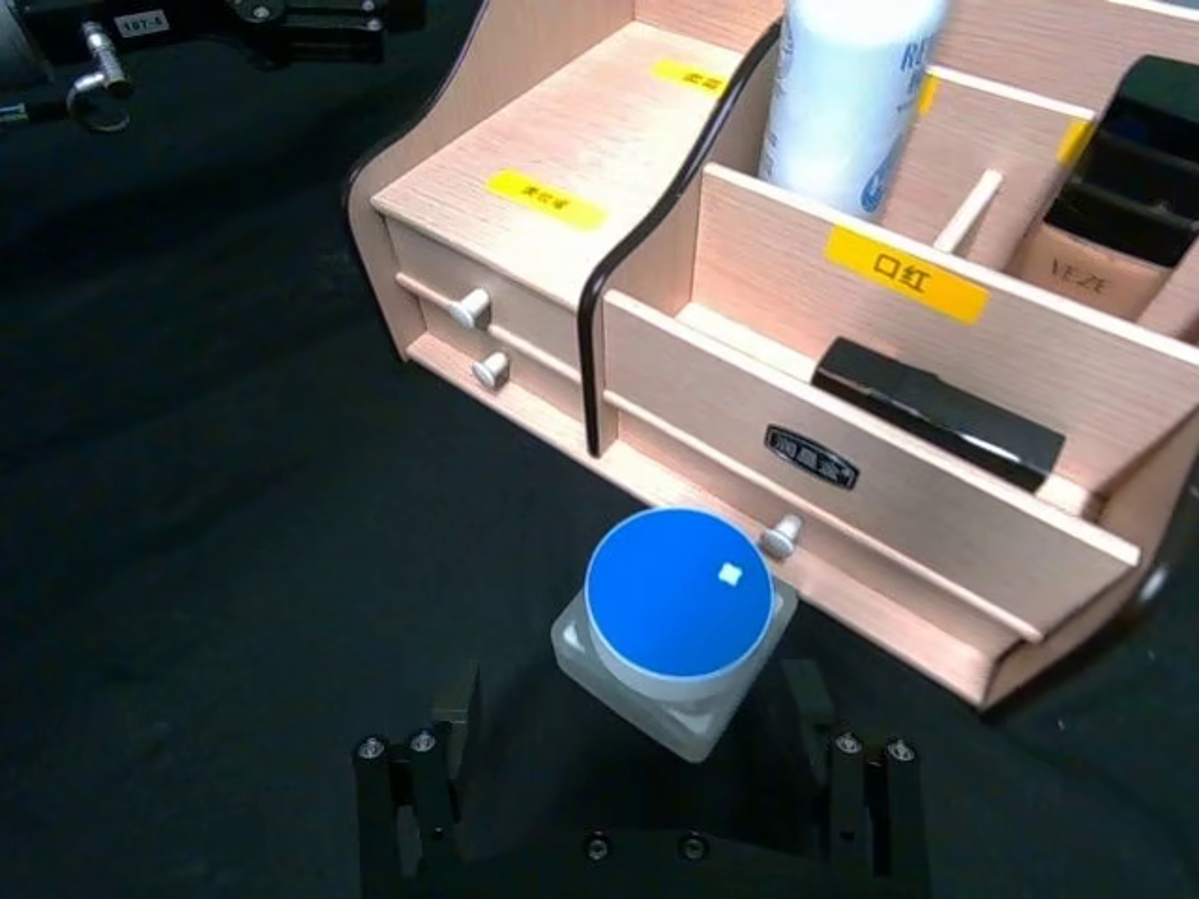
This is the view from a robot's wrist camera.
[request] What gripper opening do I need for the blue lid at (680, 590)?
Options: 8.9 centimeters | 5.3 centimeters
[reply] 5.3 centimeters
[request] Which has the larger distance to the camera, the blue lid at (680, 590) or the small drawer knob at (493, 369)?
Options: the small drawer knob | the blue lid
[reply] the small drawer knob
